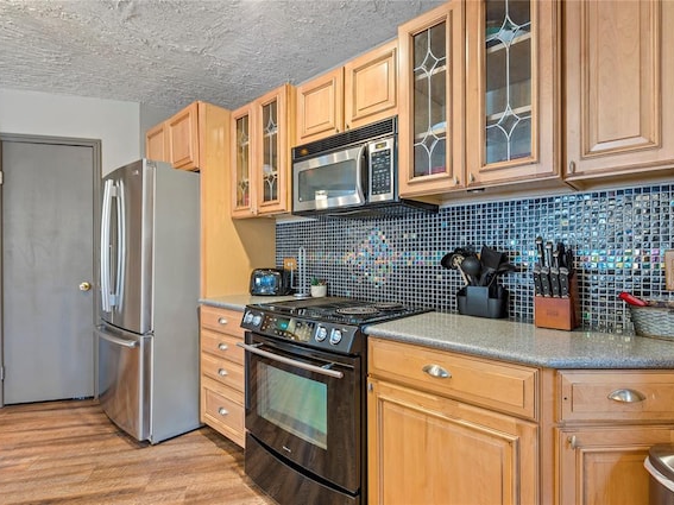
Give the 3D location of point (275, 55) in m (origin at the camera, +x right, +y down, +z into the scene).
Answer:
(-0.41, -1.29, 2.52)

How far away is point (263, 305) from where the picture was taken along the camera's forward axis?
208 cm

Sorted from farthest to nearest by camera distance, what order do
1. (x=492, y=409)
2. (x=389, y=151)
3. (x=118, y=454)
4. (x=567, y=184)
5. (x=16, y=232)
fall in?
(x=16, y=232) > (x=118, y=454) > (x=389, y=151) > (x=567, y=184) > (x=492, y=409)

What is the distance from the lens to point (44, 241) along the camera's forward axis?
10.2ft

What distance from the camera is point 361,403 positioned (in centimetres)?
158

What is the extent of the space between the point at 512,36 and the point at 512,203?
70cm

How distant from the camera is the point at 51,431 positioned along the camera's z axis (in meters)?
2.57

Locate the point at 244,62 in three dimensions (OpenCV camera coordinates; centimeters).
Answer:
(-63, -129, 262)

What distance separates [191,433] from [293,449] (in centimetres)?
113

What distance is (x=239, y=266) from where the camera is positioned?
2.80m

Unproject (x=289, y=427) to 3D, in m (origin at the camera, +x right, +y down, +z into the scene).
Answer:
(-0.23, 0.82, 1.82)

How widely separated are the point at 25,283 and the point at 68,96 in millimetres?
1556

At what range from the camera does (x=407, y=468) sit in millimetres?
1459

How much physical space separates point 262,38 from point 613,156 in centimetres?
195

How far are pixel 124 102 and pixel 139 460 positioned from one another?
277 centimetres

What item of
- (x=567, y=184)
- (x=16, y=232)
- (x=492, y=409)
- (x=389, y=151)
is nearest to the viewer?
(x=492, y=409)

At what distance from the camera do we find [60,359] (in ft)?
10.3

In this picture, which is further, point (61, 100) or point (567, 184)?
point (61, 100)

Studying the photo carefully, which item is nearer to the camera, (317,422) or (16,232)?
(317,422)

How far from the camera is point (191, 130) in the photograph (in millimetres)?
2633

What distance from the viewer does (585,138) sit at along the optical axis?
1.37m

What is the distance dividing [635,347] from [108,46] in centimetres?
306

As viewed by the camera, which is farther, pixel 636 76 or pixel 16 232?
pixel 16 232
